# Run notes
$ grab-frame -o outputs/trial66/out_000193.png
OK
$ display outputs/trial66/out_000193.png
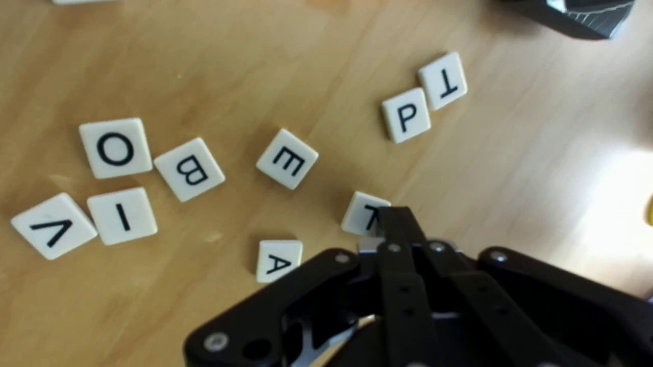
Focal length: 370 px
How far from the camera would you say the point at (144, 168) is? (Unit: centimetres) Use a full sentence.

The point at (144, 168) appears at a camera distance of 13.1 centimetres.

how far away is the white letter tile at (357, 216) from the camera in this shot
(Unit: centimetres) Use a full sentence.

Relative to the camera, the white letter tile at (357, 216) sits at a depth of 17.0 centimetres.

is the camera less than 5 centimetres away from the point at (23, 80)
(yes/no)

no

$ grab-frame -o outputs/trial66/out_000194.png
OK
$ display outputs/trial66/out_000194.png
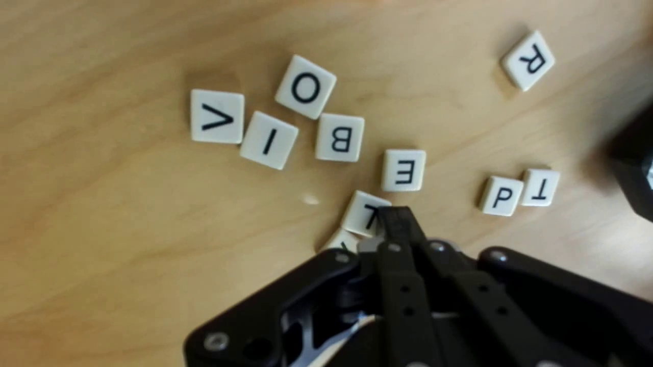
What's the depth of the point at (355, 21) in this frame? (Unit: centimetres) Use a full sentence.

Relative to the camera, the point at (355, 21) sits at a depth of 14.1 centimetres.

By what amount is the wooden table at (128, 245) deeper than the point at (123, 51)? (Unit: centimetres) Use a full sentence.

The extra depth of the wooden table at (128, 245) over the point at (123, 51) is 2.4 centimetres.

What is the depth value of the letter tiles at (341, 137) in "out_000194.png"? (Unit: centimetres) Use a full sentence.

Seen from the camera, the letter tiles at (341, 137) in "out_000194.png" lies at a depth of 15.2 centimetres.

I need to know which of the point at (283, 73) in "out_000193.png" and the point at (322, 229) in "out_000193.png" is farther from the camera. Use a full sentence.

Between the point at (283, 73) in "out_000193.png" and the point at (322, 229) in "out_000193.png", the greater distance from the camera belongs to the point at (322, 229) in "out_000193.png".

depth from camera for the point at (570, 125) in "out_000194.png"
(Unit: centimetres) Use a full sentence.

From the lens, the point at (570, 125) in "out_000194.png" is about 18.4 centimetres away.

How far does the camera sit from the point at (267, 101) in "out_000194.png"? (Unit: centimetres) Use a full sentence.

The distance from the camera to the point at (267, 101) in "out_000194.png" is 14.3 centimetres.

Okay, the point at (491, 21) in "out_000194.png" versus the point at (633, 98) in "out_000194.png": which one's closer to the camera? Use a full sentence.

Of the two, the point at (491, 21) in "out_000194.png" and the point at (633, 98) in "out_000194.png", the one nearest the camera is the point at (491, 21) in "out_000194.png".

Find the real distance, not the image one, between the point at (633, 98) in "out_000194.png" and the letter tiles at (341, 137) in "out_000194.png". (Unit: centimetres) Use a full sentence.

The distance from the point at (633, 98) in "out_000194.png" to the letter tiles at (341, 137) in "out_000194.png" is 15.4 centimetres.

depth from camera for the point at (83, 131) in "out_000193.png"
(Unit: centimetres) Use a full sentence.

The point at (83, 131) in "out_000193.png" appears at a camera distance of 12.1 centimetres.

